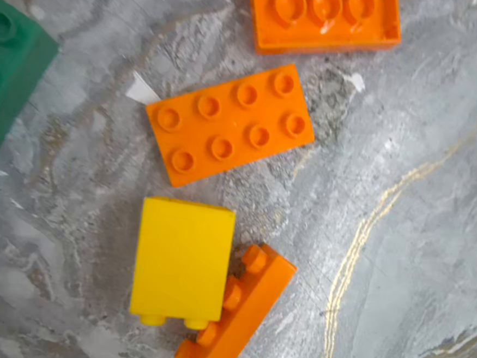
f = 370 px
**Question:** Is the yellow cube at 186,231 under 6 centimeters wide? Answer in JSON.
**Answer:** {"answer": true}

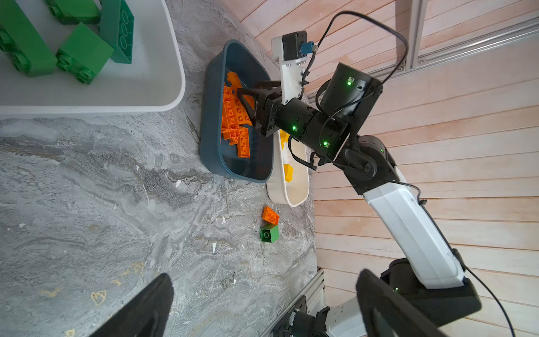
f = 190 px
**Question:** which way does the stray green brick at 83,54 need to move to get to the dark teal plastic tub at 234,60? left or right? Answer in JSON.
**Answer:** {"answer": "right"}

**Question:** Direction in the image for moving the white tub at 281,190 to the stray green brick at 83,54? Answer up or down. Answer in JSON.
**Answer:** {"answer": "up"}

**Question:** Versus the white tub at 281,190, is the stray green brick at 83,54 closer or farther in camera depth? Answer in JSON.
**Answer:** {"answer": "closer"}

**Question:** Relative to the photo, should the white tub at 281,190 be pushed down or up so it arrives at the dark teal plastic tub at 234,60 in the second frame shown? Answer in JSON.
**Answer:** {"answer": "up"}

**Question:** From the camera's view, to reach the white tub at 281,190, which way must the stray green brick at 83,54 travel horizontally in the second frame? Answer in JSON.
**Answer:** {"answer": "right"}

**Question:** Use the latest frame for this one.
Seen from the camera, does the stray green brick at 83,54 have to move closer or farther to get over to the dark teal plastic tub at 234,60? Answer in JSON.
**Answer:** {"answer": "farther"}

